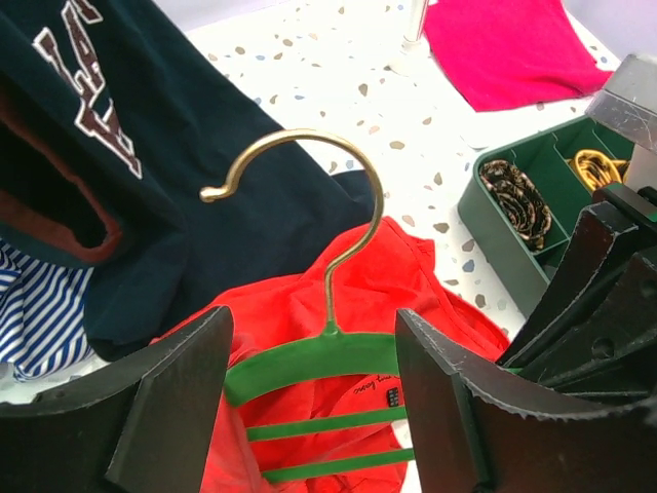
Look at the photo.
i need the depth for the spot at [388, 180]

about 509 millimeters

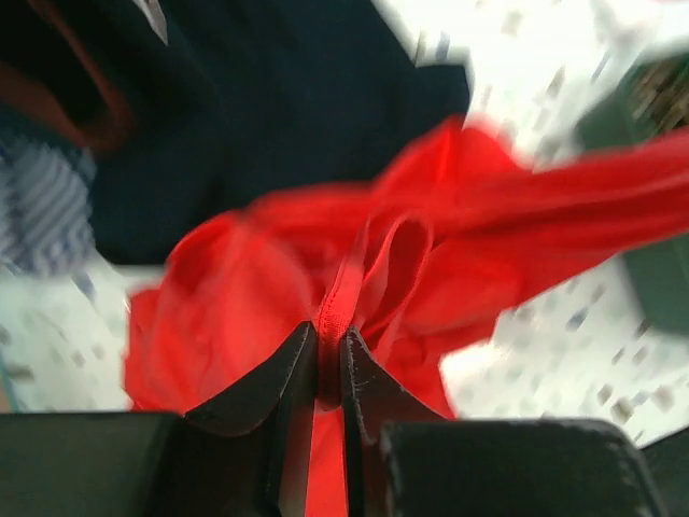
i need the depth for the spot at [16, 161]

about 313 millimeters

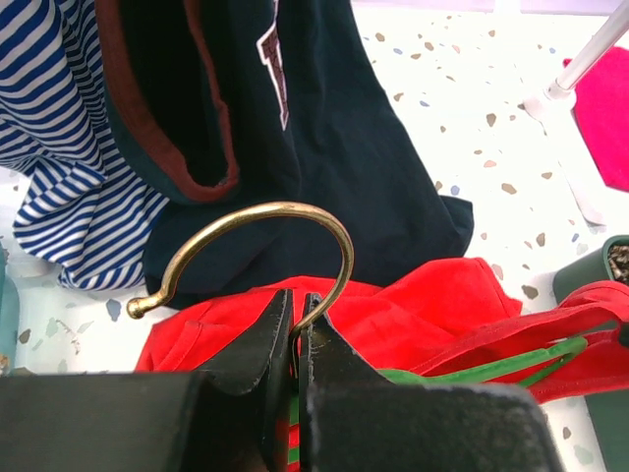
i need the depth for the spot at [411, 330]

about 335 millimeters

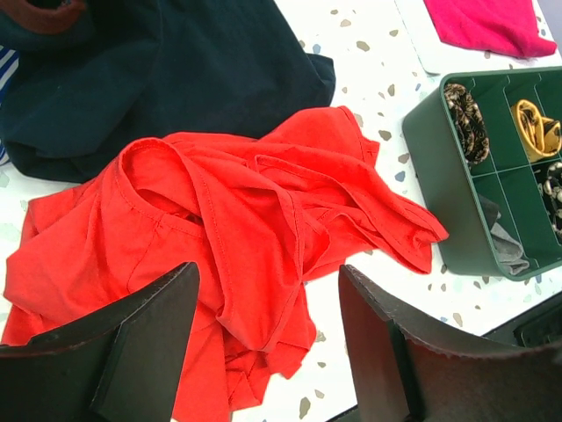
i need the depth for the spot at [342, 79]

about 436 millimeters

